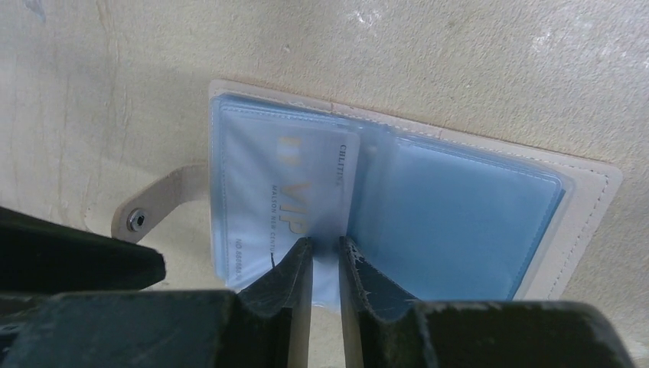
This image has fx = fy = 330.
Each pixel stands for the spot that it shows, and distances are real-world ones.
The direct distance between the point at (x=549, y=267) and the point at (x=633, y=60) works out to 7 centimeters.
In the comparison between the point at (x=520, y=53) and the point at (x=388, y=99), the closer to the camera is the point at (x=520, y=53).
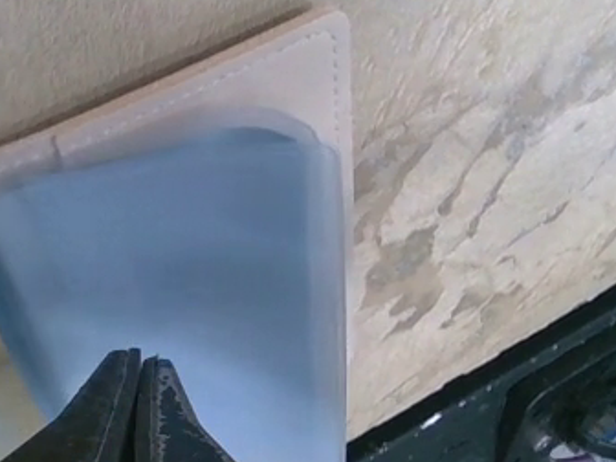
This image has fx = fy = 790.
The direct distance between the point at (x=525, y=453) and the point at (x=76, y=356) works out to 28 centimeters.
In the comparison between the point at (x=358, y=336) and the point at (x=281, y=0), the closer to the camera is the point at (x=281, y=0).
